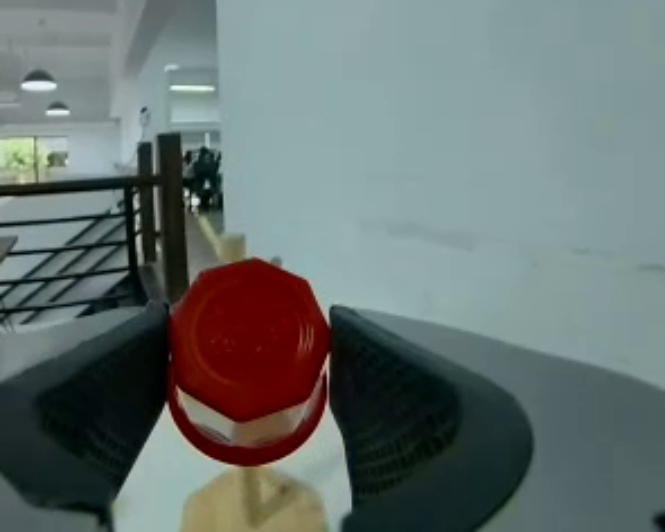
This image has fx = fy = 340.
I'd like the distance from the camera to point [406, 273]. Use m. roughly 0.482 metres
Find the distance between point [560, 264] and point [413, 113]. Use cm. roughly 23.7 centimetres
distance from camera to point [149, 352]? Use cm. roughly 8.7 centimetres
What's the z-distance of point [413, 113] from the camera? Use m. roughly 0.403 metres
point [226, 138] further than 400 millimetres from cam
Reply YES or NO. YES
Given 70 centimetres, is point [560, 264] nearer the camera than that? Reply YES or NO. YES
